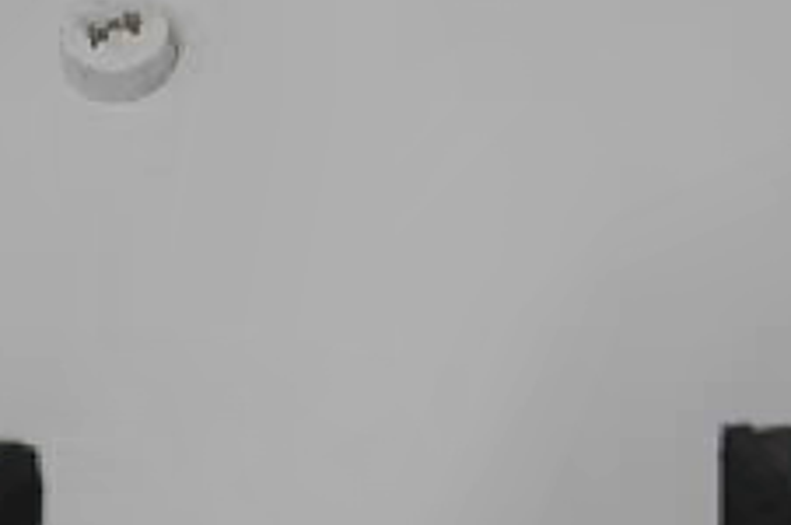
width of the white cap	28mm
